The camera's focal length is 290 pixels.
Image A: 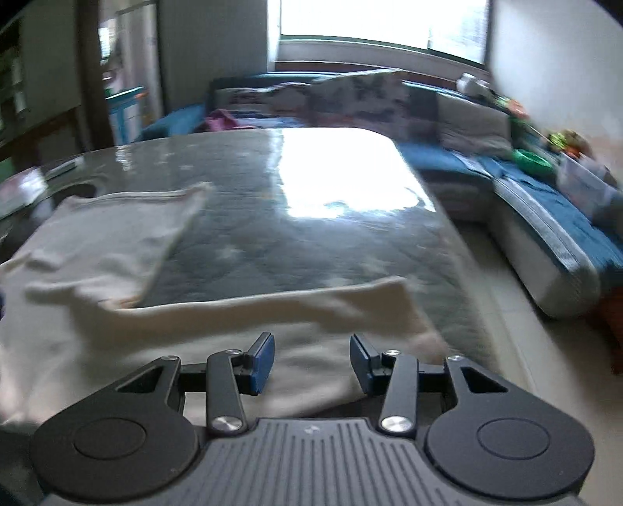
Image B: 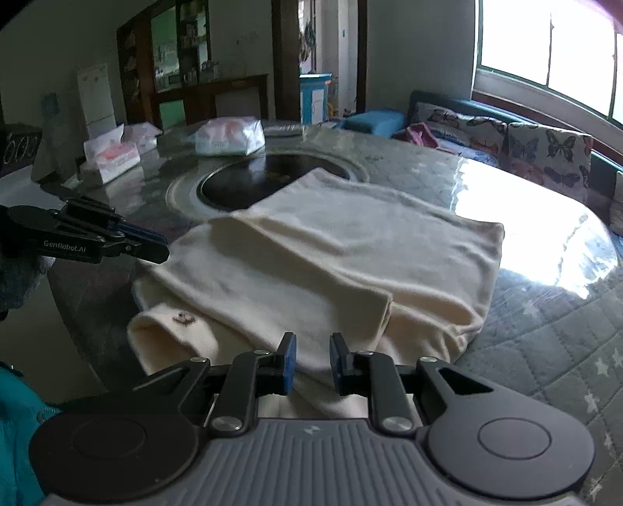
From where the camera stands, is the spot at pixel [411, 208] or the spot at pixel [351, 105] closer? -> The spot at pixel [411, 208]
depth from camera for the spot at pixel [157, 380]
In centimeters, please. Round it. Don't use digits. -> Seven centimetres
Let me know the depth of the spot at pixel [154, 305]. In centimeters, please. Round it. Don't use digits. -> Twenty-one centimetres
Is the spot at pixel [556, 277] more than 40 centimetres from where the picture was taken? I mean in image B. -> No
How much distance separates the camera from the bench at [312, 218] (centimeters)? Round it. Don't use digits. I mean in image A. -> Thirty-one centimetres
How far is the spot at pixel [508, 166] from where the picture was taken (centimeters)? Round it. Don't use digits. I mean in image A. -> One hundred forty-five centimetres
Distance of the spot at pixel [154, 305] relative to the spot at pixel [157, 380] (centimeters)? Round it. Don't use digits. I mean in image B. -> Fifteen centimetres
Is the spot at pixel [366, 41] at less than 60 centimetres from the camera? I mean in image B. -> No
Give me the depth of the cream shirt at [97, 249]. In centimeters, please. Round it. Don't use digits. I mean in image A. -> Twenty-five centimetres
